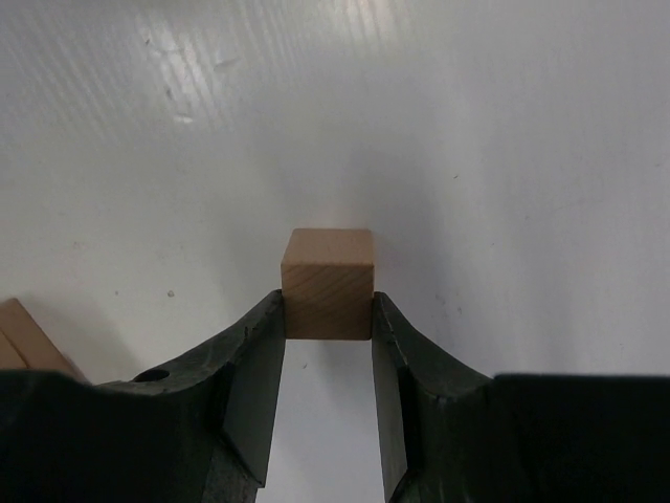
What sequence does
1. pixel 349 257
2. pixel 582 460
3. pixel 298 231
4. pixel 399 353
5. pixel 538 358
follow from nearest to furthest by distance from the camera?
pixel 582 460 → pixel 399 353 → pixel 349 257 → pixel 298 231 → pixel 538 358

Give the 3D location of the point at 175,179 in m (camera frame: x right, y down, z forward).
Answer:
(-0.061, -0.025, 0.149)

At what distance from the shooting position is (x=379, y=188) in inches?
5.84

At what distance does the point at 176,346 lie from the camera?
0.178 metres

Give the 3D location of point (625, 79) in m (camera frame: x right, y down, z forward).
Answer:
(0.092, -0.055, 0.132)

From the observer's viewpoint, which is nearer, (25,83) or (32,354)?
(25,83)

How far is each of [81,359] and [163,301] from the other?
0.175ft

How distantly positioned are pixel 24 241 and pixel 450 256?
16.7 cm

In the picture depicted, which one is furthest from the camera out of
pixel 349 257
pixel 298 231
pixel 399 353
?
pixel 298 231

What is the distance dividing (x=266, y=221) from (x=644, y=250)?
5.69 inches

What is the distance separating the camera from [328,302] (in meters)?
0.134

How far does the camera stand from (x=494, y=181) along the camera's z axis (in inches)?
5.77

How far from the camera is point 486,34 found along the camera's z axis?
12.8cm

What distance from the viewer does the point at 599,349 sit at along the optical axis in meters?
0.174

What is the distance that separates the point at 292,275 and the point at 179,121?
67mm

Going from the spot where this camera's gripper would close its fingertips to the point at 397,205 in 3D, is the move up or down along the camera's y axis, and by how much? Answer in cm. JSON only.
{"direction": "up", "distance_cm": 3.4}

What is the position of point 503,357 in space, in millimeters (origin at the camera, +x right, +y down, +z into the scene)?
(69, 47, 177)

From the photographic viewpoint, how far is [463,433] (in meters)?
0.045

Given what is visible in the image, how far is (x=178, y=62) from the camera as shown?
13.3 cm

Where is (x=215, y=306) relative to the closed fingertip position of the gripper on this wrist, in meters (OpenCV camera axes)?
(-0.048, 0.005, 0.021)

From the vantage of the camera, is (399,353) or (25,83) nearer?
(399,353)

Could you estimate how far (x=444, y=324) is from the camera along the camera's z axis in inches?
6.72

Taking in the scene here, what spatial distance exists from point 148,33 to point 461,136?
10.8 cm

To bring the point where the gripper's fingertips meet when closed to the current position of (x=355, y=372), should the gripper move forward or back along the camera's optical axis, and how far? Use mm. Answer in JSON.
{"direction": "forward", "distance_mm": 32}

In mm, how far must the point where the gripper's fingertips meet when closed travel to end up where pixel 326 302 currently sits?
15

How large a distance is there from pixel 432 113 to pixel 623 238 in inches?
3.47

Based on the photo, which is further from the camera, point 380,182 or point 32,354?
point 32,354
